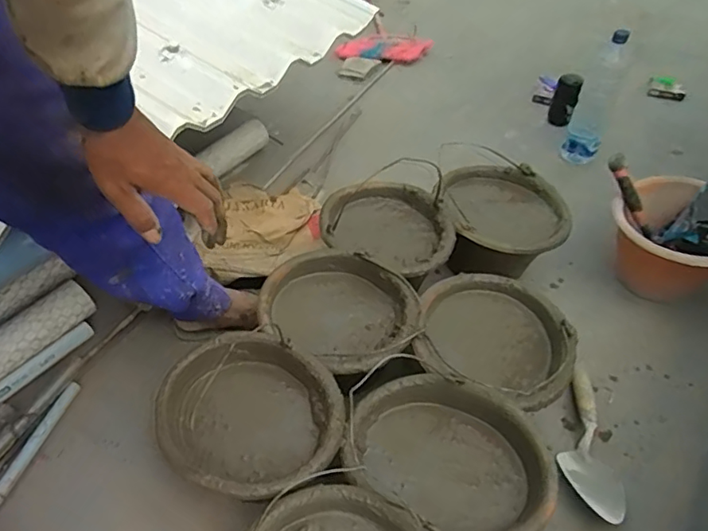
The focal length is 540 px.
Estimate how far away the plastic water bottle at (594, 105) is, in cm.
130.0
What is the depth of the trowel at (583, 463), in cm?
84.2
